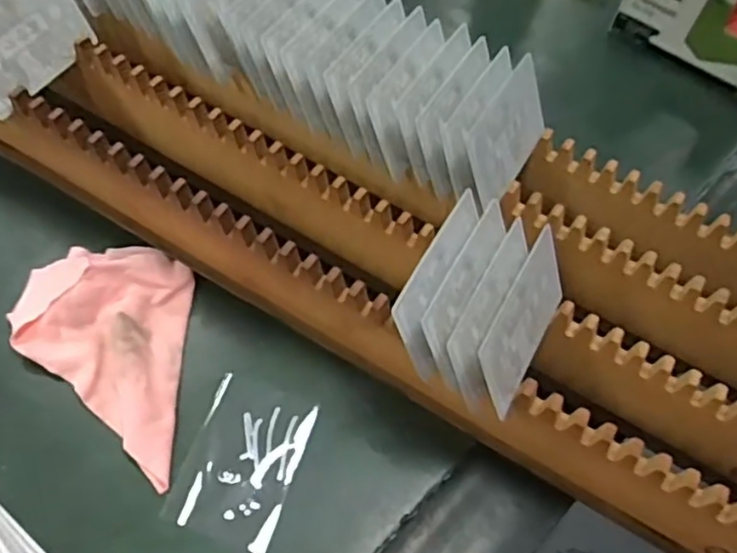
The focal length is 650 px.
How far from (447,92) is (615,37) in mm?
249

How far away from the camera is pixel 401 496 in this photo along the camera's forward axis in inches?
13.45

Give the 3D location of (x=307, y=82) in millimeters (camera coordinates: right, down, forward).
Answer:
(-35, -105, 374)

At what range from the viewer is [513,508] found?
34.4 centimetres

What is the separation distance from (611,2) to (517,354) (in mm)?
379

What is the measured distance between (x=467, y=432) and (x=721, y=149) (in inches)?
12.41

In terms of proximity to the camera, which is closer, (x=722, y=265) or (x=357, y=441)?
(x=357, y=441)

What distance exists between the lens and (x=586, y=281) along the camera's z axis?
15.59 inches

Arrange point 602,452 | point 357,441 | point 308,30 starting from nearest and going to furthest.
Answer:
point 602,452 → point 357,441 → point 308,30

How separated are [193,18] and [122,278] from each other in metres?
0.155

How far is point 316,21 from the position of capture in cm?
39.0

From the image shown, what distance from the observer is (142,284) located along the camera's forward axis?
377 mm

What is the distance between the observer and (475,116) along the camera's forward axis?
0.368 meters

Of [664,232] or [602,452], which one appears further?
[664,232]

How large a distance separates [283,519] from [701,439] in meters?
0.227

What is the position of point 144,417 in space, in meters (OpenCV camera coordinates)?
(-0.120, 0.076, 0.336)

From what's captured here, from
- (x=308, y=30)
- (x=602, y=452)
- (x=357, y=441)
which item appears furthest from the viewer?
(x=308, y=30)

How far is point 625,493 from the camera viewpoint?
327 millimetres

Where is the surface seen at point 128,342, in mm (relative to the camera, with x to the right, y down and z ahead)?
(-135, 37, 355)

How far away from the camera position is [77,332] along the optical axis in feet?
1.186

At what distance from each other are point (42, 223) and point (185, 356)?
148 mm

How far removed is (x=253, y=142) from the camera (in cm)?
37.9

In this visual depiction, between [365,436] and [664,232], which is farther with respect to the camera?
[664,232]
